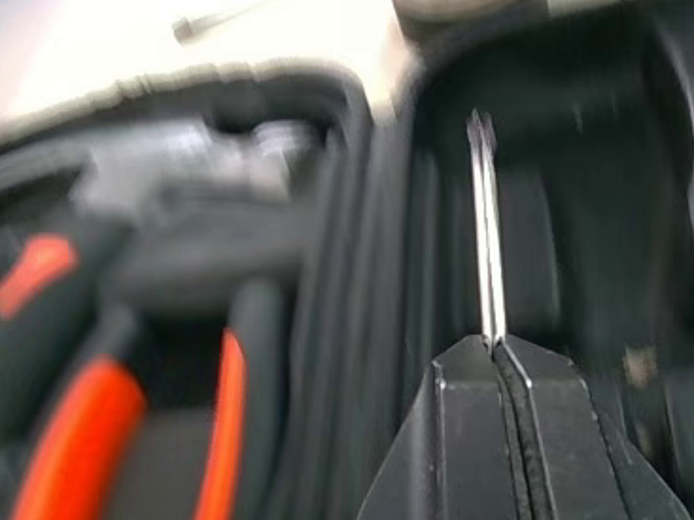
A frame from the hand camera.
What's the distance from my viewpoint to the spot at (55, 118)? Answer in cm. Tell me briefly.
Depth: 23.1 centimeters.
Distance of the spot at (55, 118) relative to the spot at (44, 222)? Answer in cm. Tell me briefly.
Roughly 4.4 centimeters in a straight line.
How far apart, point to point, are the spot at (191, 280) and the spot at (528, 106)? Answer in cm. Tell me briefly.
My estimate is 9.2 centimeters.
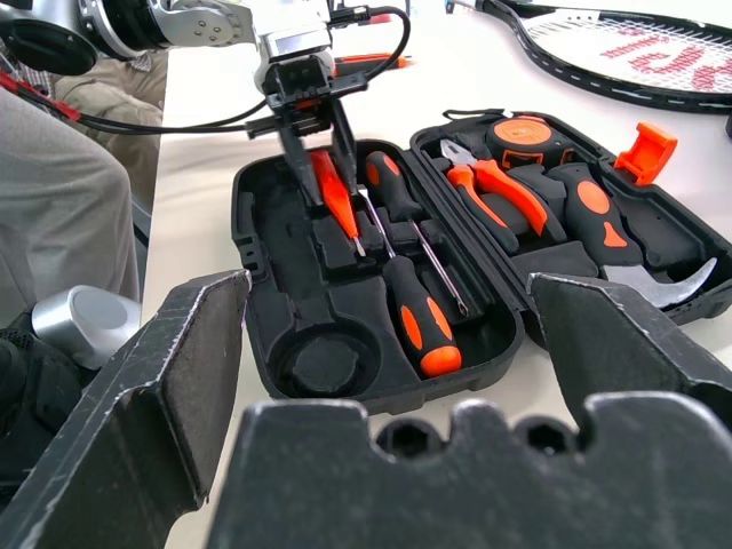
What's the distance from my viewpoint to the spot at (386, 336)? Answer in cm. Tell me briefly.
Depth: 24.0 centimeters.
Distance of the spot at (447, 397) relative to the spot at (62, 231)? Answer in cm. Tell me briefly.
Roughly 73.6 centimeters in a straight line.
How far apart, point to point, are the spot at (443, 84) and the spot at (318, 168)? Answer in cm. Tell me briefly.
My estimate is 28.1 centimeters.
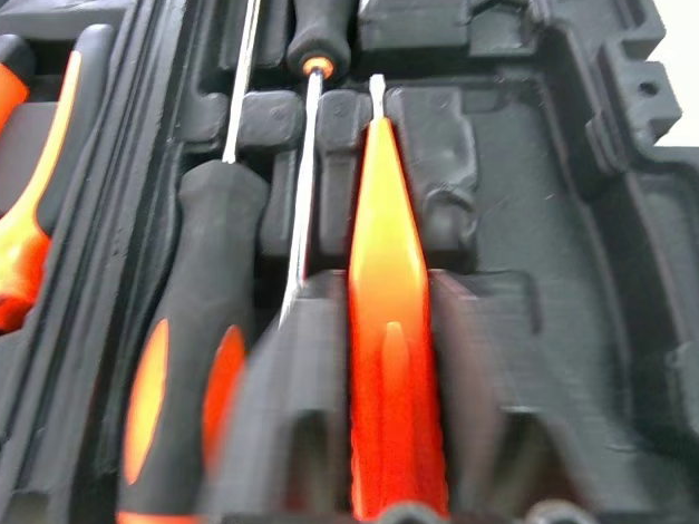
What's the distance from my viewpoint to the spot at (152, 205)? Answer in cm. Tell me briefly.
Depth: 11.5 centimeters.
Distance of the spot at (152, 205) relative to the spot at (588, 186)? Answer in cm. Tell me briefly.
Roughly 11.7 centimeters in a straight line.
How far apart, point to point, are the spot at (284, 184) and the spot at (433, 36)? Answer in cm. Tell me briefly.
My estimate is 6.9 centimeters.
